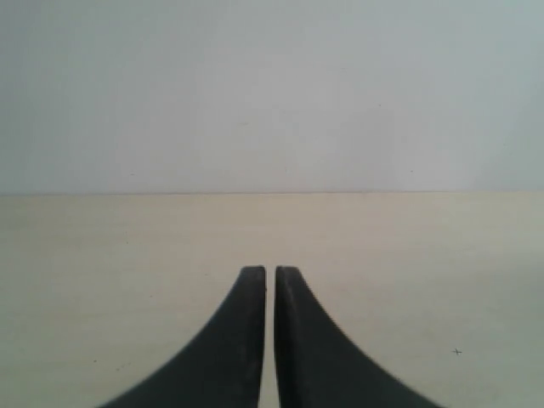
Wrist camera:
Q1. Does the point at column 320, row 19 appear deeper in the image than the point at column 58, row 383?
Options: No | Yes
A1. Yes

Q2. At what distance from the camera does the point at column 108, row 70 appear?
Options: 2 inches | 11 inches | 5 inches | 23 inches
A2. 23 inches

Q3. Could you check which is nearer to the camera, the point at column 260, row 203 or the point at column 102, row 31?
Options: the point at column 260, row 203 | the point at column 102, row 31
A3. the point at column 102, row 31

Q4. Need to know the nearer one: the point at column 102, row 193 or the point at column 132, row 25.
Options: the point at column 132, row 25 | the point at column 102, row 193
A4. the point at column 132, row 25

